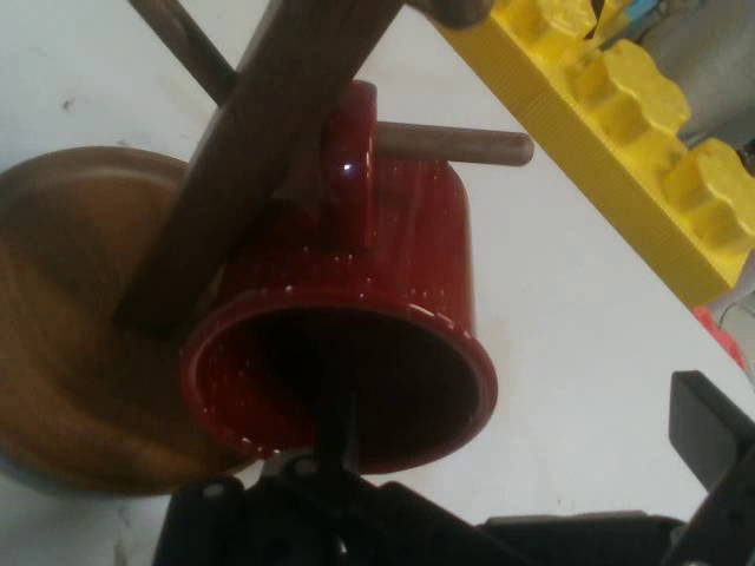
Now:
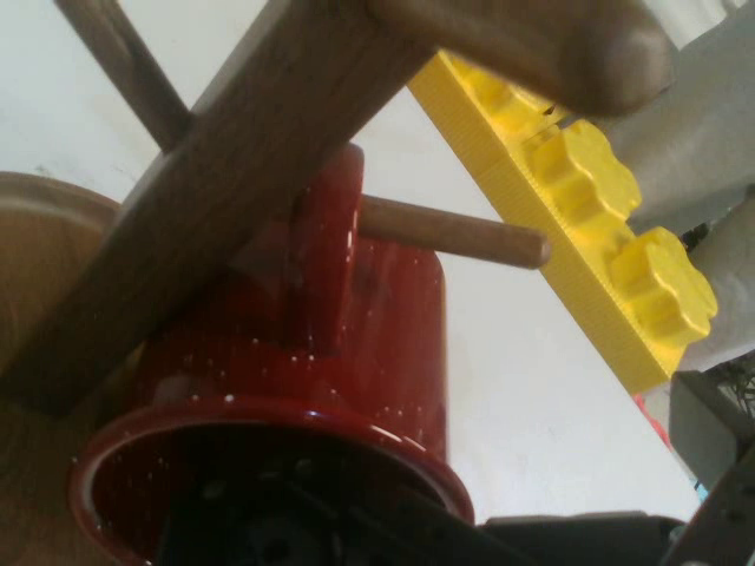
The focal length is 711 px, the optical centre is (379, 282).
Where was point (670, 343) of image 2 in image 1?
[730, 252]
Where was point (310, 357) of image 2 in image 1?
[350, 256]
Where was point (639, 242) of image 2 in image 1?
[692, 155]
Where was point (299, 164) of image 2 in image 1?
[320, 100]
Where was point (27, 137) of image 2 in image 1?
[107, 117]
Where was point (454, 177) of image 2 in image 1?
[489, 111]
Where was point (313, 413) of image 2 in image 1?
[355, 295]
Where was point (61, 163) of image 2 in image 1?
[137, 136]
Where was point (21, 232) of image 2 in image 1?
[114, 196]
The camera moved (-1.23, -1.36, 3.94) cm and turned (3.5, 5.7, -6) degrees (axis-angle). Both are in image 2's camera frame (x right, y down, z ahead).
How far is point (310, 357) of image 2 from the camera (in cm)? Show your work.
Match in image 1: (350, 256)
Lens distortion: small
Without the rotation = (350, 256) rotated by (-3.5, -5.7, 6) degrees = (279, 293)
Disparity in y = 293 − 357 = -64 px
Pixels from centre = 293 − 282 = 11 px
Depth = (focal length × move down − pixels from centre × move ahead) / disparity = (711 × (-1.36) − 11 × 3.94) / (-64) = (-966.96 − 43.34) / (-64) = -1010.3 / (-64) = 15.8 cm
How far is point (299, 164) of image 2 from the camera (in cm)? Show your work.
Match in image 1: (320, 100)
Lens distortion: small
Without the rotation = (320, 100) rotated by (-3.5, -5.7, 6) degrees = (267, 135)
Disparity in x = 267 − 299 = -32 px
Pixels from centre = 267 − 379 = -112 px
Depth = (focal length × move right − pixels from centre × move ahead) / disparity = (711 × (-1.23) − (-112) × 3.94) / (-32) = (-874.53 − (-441.28)) / (-32) = -433.25 / (-32) = 13.5 cm
